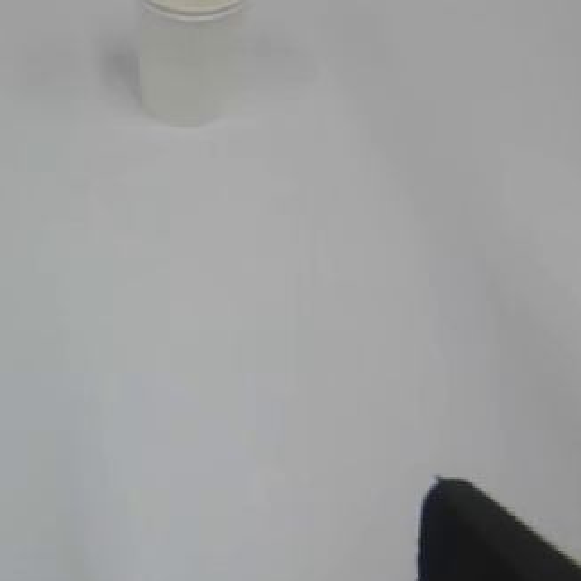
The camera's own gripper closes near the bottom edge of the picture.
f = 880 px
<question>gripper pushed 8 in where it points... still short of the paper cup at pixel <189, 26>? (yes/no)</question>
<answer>yes</answer>
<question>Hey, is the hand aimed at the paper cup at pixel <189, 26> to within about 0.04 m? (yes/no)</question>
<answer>no</answer>
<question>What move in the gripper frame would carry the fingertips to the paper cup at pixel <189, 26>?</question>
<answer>0.2 in to the right, 2.0 in up, 15.7 in forward</answer>
